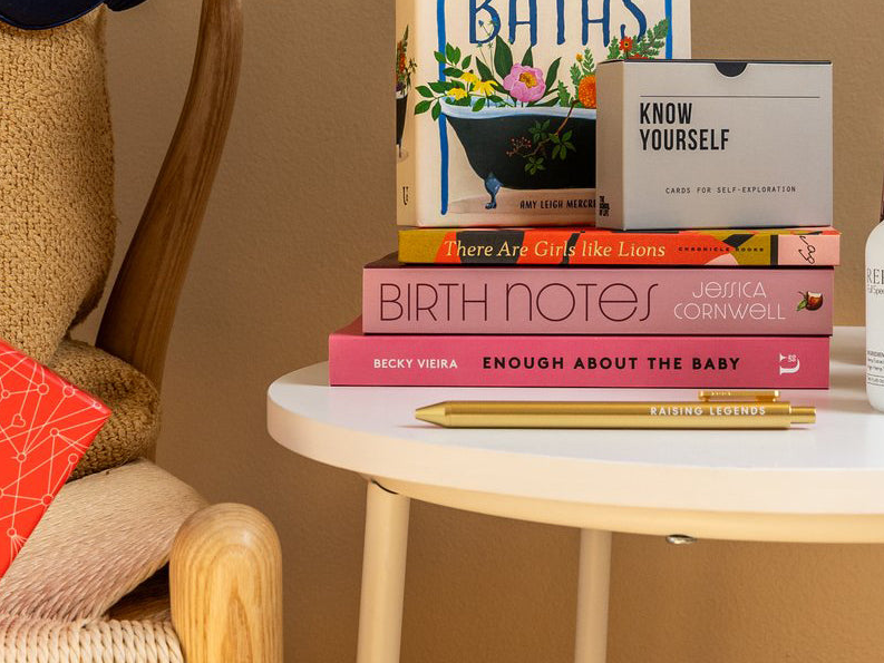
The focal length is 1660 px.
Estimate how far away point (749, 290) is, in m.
0.74
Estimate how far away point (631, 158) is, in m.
0.75
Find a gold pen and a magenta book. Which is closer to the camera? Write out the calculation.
Gold pen: pixel (629, 410), depth ≈ 63.9 cm
Magenta book: pixel (579, 360), depth ≈ 74.1 cm
Comparison: 63.9 < 74.1
Closer to the camera: gold pen
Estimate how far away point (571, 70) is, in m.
0.82
